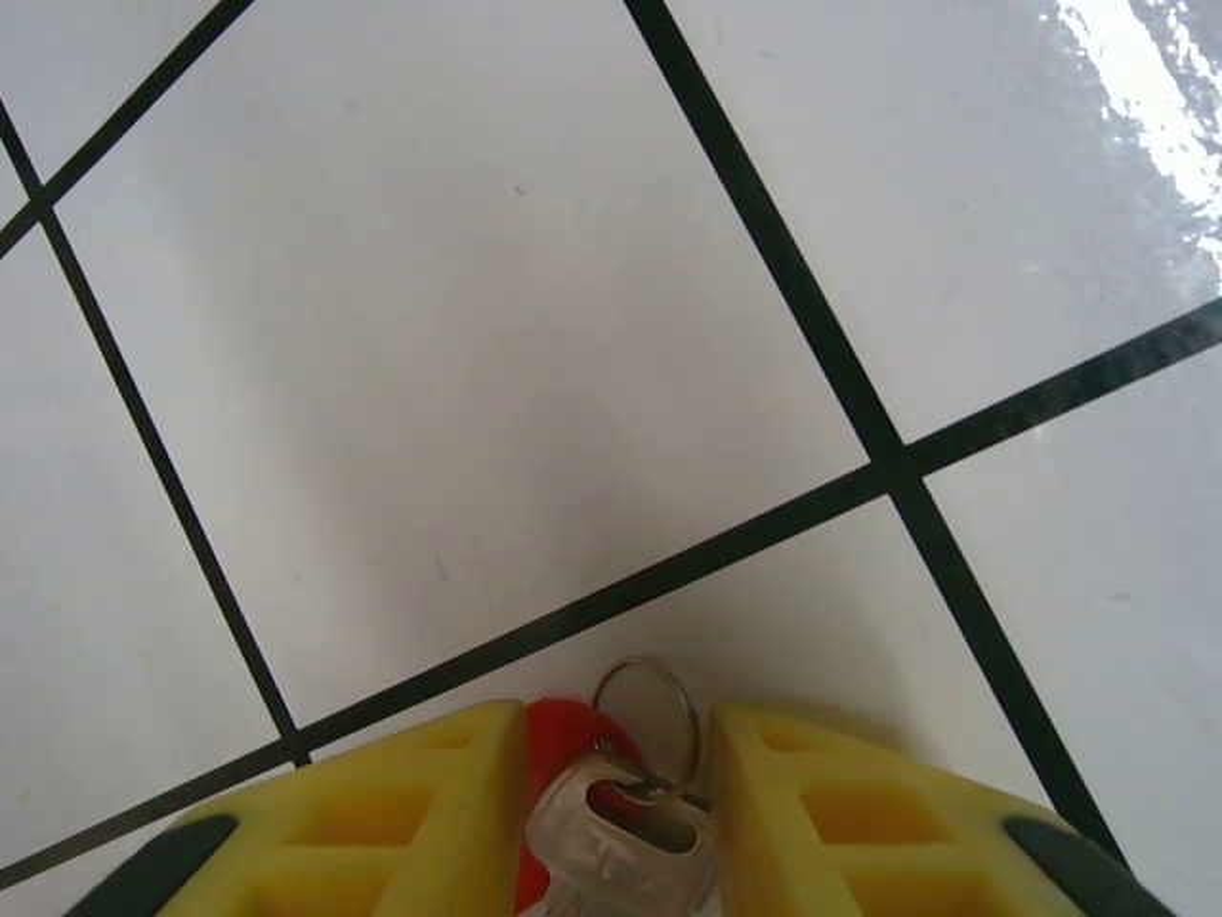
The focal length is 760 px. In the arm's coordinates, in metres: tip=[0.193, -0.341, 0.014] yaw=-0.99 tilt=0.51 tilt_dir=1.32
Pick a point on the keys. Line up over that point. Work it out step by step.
Keys: at (608, 831)
Going straight down, the gripper lands at: (632, 720)
Error right in the image ≈ 0.000 m
Error up in the image ≈ -0.012 m
Image right, in the arm's axes = (cos(yaw), sin(yaw)) = (cos(-0.99), sin(-0.99)) = (0.549, -0.836)
Image up, in the arm's axes = (-sin(yaw), cos(yaw)) = (0.836, 0.549)
Move = error right × image right + error up × image up = 0.000 × (0.549, -0.836) + (-0.012) × (0.836, 0.549) = (-0.010, -0.007) m
Goal = tip + move = (0.193, -0.341) + (-0.010, -0.007) = (0.183, -0.348) m
Distance to move = √((-0.010)² + (-0.007)²) = 0.012 m
Lined up to begin with (within 0.02 m)? 0.012 < 0.02, so yes
